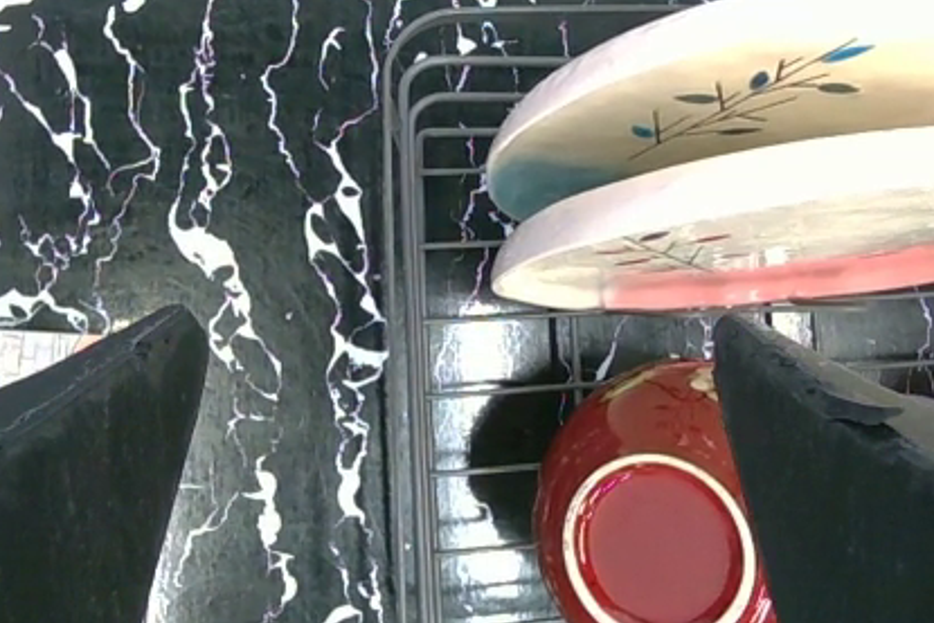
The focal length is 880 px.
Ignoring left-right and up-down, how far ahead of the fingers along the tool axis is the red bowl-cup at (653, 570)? about 0.9 cm
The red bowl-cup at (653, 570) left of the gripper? nope
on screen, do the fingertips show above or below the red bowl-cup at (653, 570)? above
